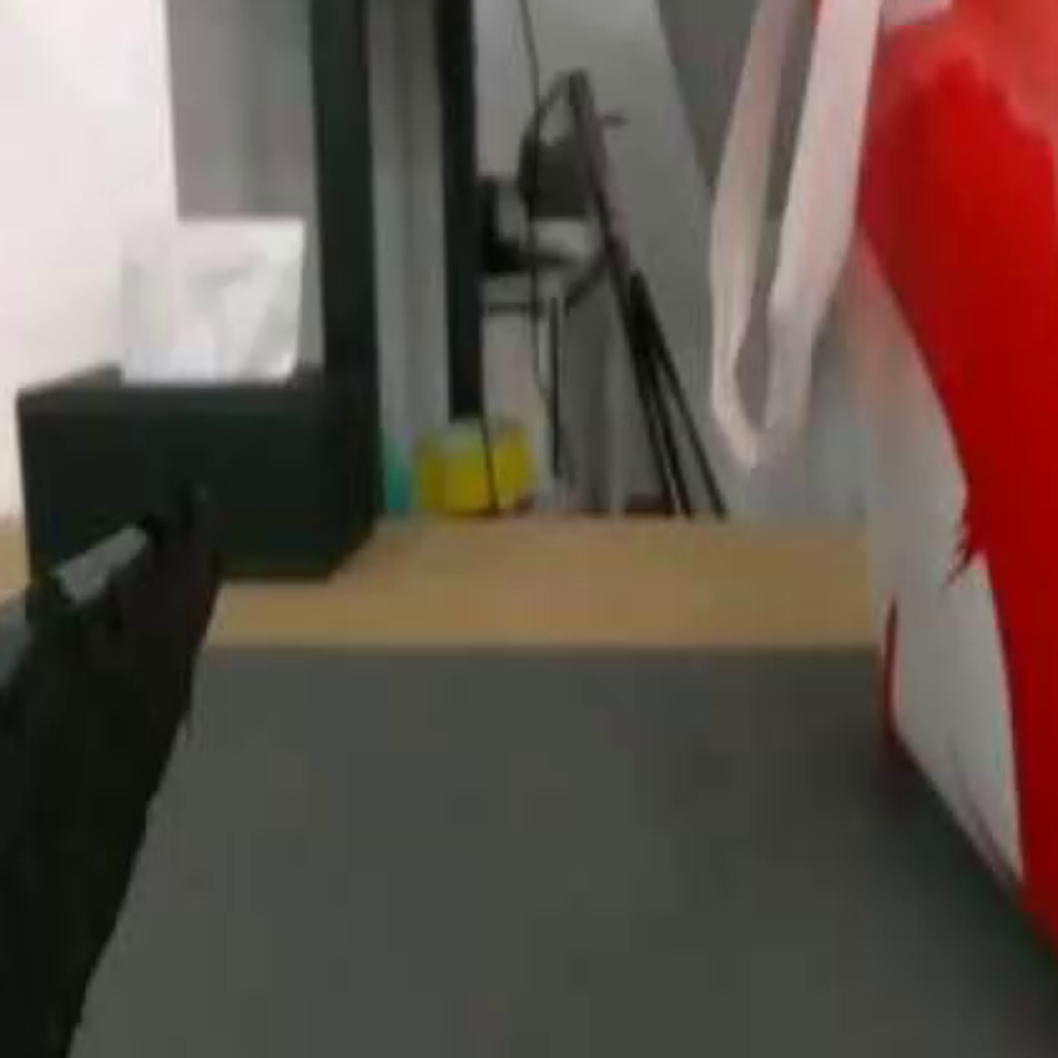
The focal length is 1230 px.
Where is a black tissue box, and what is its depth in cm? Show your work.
Pixel: (114, 449)
Opposite edges: (22, 471), (378, 475)
Apparent size = sqrt((378 - 22)^2 + (475 - 471)^2) = 356 px
Physical size ≈ 22.7 cm
Depth = focal length * physical size / apparent size = 1230 * 22.7 / 356 = 78.4 cm
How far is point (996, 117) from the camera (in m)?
0.317
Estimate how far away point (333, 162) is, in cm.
101.8
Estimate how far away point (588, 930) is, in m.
0.413
